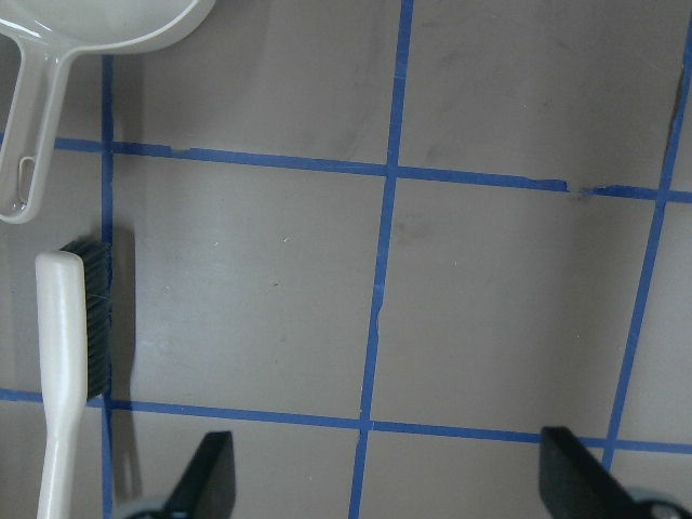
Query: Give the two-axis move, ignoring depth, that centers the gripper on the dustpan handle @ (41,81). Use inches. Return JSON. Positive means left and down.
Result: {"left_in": 8.9, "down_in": -6.4}
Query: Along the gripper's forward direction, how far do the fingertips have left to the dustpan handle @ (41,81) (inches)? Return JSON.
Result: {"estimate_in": 8.0}
